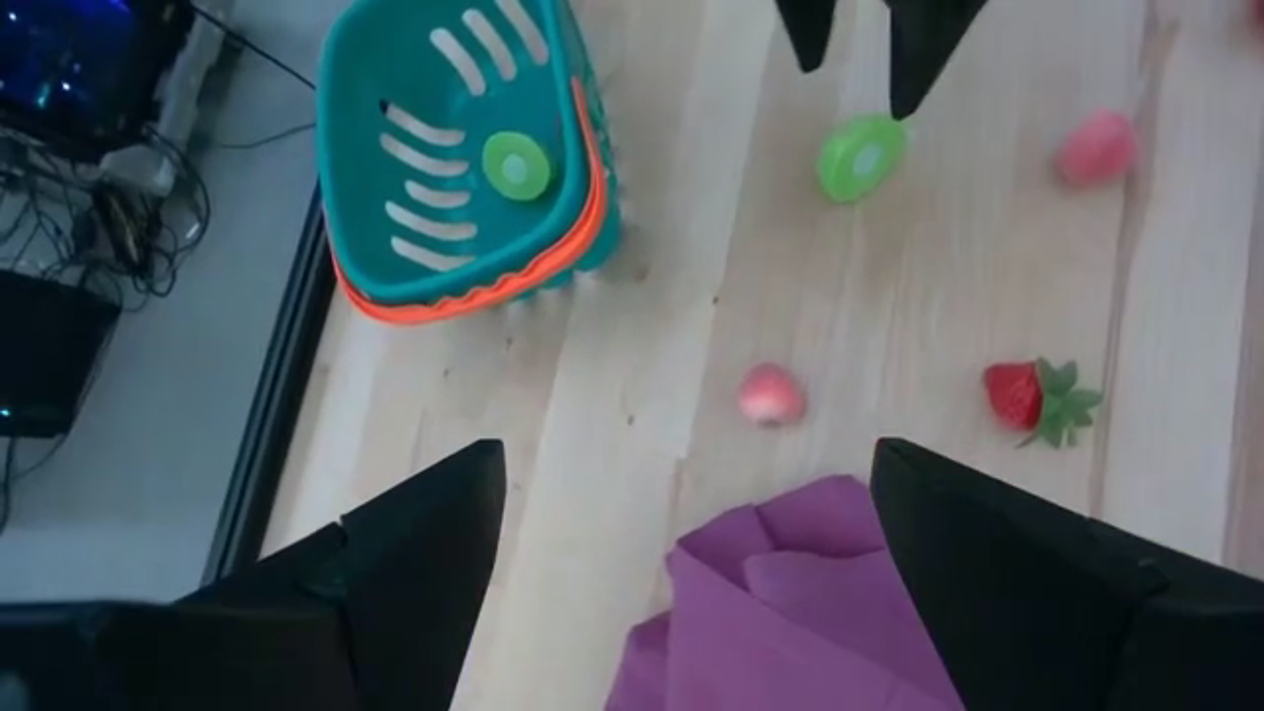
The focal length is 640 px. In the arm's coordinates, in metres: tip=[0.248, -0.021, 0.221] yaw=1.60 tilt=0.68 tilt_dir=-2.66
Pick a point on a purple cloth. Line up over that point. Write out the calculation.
Purple cloth: pixel (792, 632)
Going straight down, the gripper lands at: (812, 505)
Offset right in the image ≈ -0.006 m
Offset up in the image ≈ -0.051 m
Image right, in the arm's axes = (cos(yaw), sin(yaw)) = (cos(1.60), sin(1.60)) = (-0.029, 1.000)
Image up, in the arm's axes = (-sin(yaw), cos(yaw)) = (-1.000, -0.029)
Move = offset right × image right + offset up × image up = -0.006 × (-0.029, 1.000) + (-0.051) × (-1.000, -0.029) = (0.051, -0.005) m
Goal = tip + move = (0.248, -0.021) + (0.051, -0.005) = (0.299, -0.026) m
Distance to move = √(0.051² + (-0.005)²) = 0.051 m
Already lined up (within 0.02 m)? 0.051 ≥ 0.02, so no
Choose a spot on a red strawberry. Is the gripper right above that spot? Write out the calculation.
Red strawberry: pixel (1037, 401)
Going straight down, the gripper lands at: (812, 505)
Offset right in the image ≈ 0.099 m
Offset up in the image ≈ 0.041 m
Image right, in the arm's axes = (cos(yaw), sin(yaw)) = (cos(1.60), sin(1.60)) = (-0.029, 1.000)
Image up, in the arm's axes = (-sin(yaw), cos(yaw)) = (-1.000, -0.029)
Move = offset right × image right + offset up × image up = 0.099 × (-0.029, 1.000) + 0.041 × (-1.000, -0.029) = (-0.044, 0.098) m
Goal = tip + move = (0.248, -0.021) + (-0.044, 0.098) = (0.204, 0.077) m
Distance to move = √((-0.044)² + 0.098²) = 0.107 m
Lined up (within 0.02 m)? 0.107 ≥ 0.02, so no
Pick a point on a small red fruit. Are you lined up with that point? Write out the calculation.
Small red fruit: pixel (771, 395)
Going straight down, the gripper lands at: (812, 505)
Offset right in the image ≈ -0.016 m
Offset up in the image ≈ 0.054 m
Image right, in the arm's axes = (cos(yaw), sin(yaw)) = (cos(1.60), sin(1.60)) = (-0.029, 1.000)
Image up, in the arm's axes = (-sin(yaw), cos(yaw)) = (-1.000, -0.029)
Move = offset right × image right + offset up × image up = -0.016 × (-0.029, 1.000) + 0.054 × (-1.000, -0.029) = (-0.054, -0.018) m
Goal = tip + move = (0.248, -0.021) + (-0.054, -0.018) = (0.194, -0.039) m
Distance to move = √((-0.054)² + (-0.018)²) = 0.057 m
Lined up (within 0.02 m)? 0.057 ≥ 0.02, so no
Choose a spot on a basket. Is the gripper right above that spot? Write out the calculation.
Basket: pixel (467, 174)
Going straight down, the gripper lands at: (812, 505)
Offset right in the image ≈ -0.221 m
Offset up in the image ≈ 0.232 m
Image right, in the arm's axes = (cos(yaw), sin(yaw)) = (cos(1.60), sin(1.60)) = (-0.029, 1.000)
Image up, in the arm's axes = (-sin(yaw), cos(yaw)) = (-1.000, -0.029)
Move = offset right × image right + offset up × image up = -0.221 × (-0.029, 1.000) + 0.232 × (-1.000, -0.029) = (-0.226, -0.228) m
Goal = tip + move = (0.248, -0.021) + (-0.226, -0.228) = (0.022, -0.249) m
Distance to move = √((-0.226)² + (-0.228)²) = 0.321 m
Lined up (within 0.02 m)? 0.321 ≥ 0.02, so no
